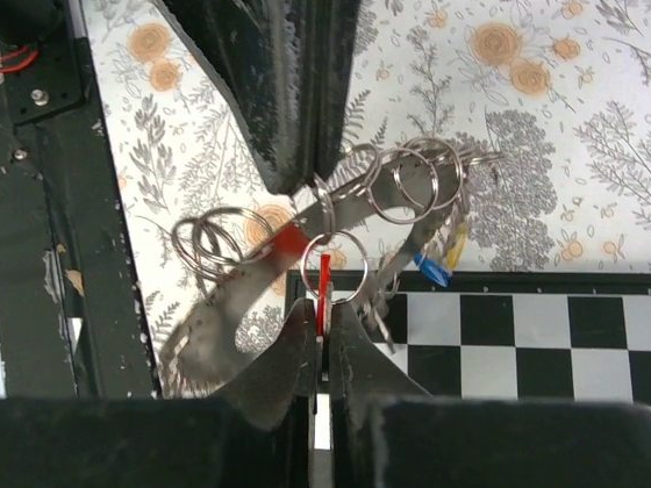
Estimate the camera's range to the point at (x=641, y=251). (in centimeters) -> The point at (x=641, y=251) sits about 35.7 cm away.
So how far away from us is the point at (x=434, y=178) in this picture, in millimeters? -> Somewhere near 382 mm.
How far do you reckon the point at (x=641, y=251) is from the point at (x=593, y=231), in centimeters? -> It comes to 3.5 cm.
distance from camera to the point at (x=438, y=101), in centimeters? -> The point at (x=438, y=101) sits about 40.4 cm away.
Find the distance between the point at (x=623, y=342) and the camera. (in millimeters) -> I'd estimate 326 mm.
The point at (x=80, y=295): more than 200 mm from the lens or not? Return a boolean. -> True
